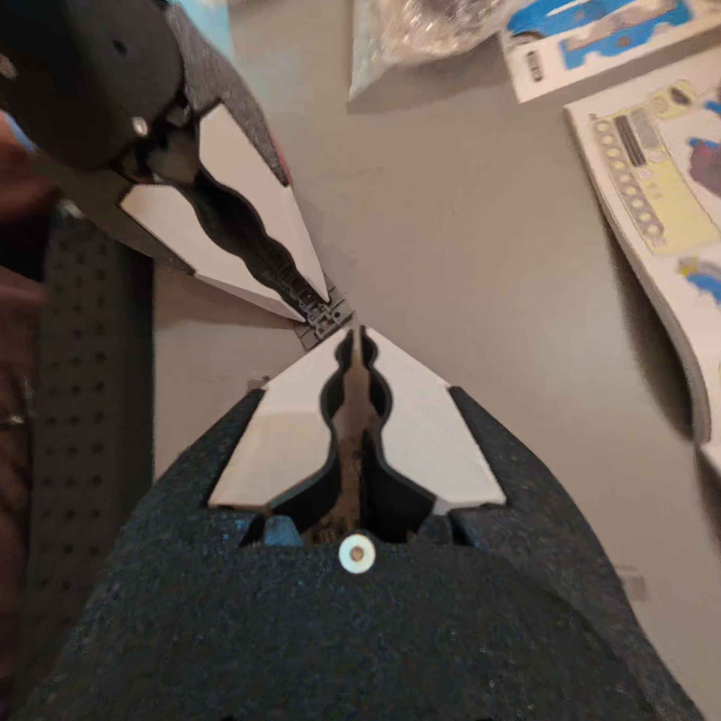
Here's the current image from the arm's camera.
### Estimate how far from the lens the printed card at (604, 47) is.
16.7 cm

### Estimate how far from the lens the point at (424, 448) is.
7.5 cm

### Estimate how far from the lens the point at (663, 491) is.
13.2 cm

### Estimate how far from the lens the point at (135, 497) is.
20.6 cm

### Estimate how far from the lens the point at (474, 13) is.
16.1 cm

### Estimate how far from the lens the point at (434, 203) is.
18.4 cm

